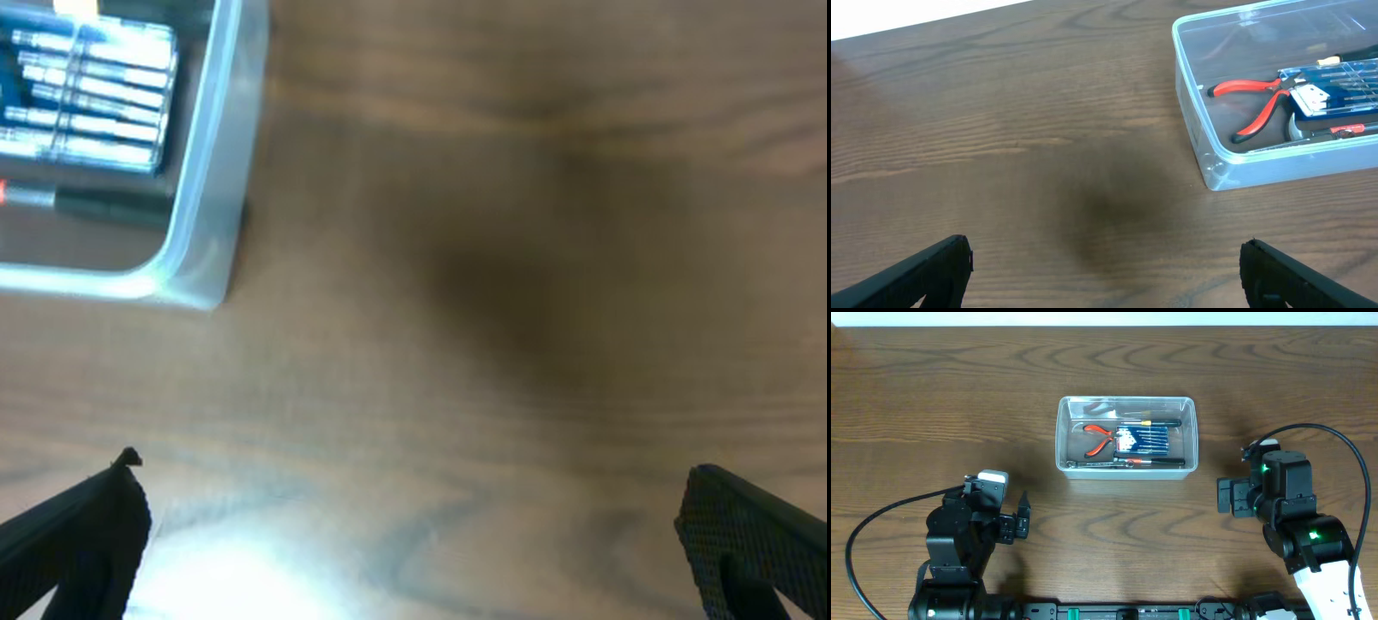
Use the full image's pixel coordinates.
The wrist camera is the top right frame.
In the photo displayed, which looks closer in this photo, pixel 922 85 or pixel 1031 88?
pixel 1031 88

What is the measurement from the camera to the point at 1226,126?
0.344m

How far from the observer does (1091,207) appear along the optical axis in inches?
12.40

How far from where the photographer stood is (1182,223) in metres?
0.294

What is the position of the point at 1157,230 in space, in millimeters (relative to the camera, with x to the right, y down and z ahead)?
(53, 80, 294)

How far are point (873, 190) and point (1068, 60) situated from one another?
0.326 metres

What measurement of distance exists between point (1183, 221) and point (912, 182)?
1.135 feet

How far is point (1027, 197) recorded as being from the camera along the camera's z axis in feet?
1.086

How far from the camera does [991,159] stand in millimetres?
365

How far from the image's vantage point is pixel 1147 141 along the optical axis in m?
0.349

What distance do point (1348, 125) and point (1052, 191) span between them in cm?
34.9

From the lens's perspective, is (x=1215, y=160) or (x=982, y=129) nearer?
(x=1215, y=160)

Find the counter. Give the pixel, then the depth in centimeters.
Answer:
[1002, 128], 38.9 centimeters

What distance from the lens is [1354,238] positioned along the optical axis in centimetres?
26.6

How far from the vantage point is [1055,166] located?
348mm

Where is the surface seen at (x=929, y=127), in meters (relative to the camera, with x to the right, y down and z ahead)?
(-0.263, -0.039, 0.407)

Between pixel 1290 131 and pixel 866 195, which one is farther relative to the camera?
pixel 866 195

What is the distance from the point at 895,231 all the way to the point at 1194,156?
37.0 cm
